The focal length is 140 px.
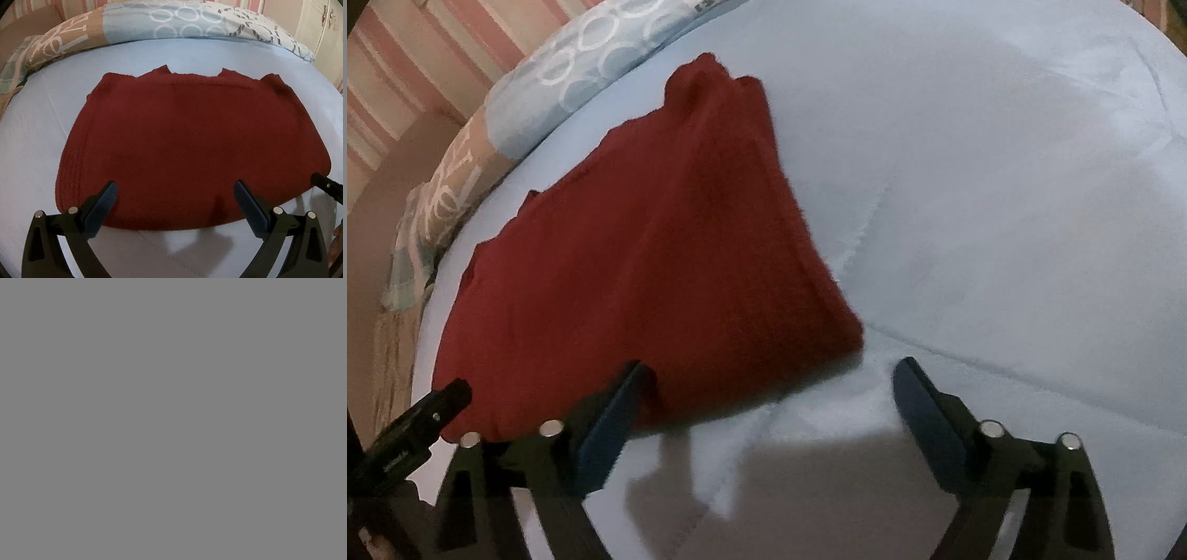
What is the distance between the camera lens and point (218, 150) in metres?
0.151

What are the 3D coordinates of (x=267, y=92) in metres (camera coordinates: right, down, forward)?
(0.189, -0.092, 0.223)

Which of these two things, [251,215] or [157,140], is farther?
[157,140]

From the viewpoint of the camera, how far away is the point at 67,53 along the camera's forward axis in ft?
1.447

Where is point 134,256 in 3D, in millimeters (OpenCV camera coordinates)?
(-42, 131, 113)

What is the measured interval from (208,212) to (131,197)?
7.3cm

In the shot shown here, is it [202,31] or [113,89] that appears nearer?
[113,89]

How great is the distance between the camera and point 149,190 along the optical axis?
0.125m

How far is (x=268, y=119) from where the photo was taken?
182mm

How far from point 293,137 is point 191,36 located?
0.509m

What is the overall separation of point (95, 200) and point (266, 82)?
348 mm

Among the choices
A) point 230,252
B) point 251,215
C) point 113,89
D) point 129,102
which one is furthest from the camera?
point 113,89

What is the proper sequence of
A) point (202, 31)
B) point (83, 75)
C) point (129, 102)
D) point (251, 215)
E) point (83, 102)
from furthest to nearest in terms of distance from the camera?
point (202, 31) > point (83, 75) > point (83, 102) > point (129, 102) > point (251, 215)

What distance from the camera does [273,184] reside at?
126 mm

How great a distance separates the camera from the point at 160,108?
0.616 feet

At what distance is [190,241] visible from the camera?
12.4 cm

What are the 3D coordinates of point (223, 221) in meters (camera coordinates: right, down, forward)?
(0.053, 0.084, 0.120)

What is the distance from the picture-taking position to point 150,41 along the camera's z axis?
0.440 m

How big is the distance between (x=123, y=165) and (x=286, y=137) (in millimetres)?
226

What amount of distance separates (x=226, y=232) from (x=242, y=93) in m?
0.213

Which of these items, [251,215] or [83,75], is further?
[83,75]

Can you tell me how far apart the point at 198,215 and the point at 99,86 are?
0.794ft

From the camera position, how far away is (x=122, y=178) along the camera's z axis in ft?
0.426
